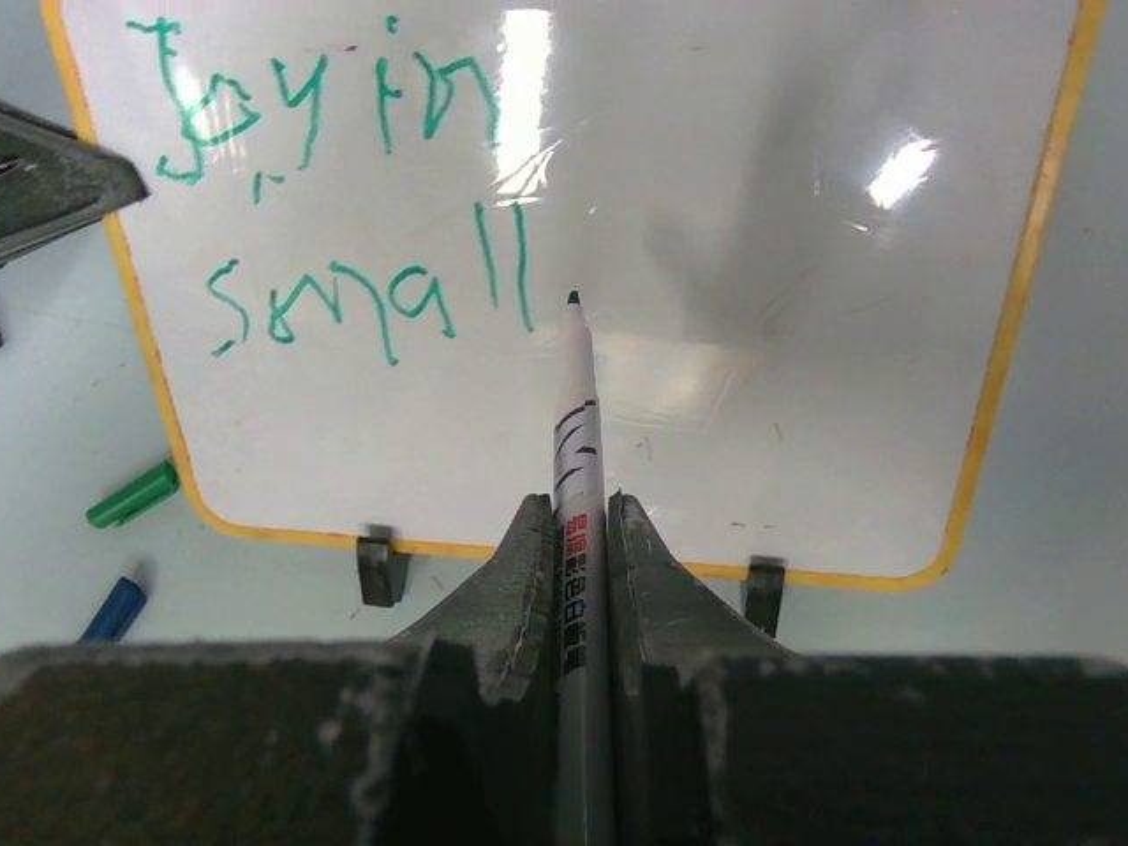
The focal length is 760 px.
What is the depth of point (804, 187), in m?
0.222
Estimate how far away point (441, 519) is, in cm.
29.8
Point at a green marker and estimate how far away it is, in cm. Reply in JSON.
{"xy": [155, 485], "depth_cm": 34.2}
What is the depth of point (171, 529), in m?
0.341
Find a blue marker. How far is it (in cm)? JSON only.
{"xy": [124, 603], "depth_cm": 32.5}
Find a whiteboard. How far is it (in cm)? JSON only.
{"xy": [746, 166], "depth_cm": 22.2}
